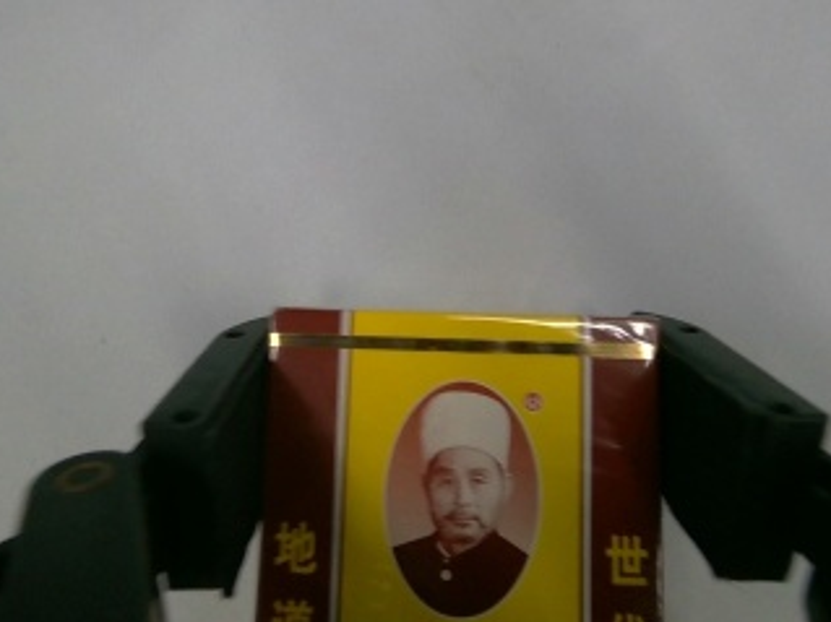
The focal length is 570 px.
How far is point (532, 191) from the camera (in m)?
0.11
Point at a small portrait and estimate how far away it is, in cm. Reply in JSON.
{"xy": [459, 485], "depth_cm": 7.1}
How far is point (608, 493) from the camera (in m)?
0.07
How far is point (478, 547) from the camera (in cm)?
7.0
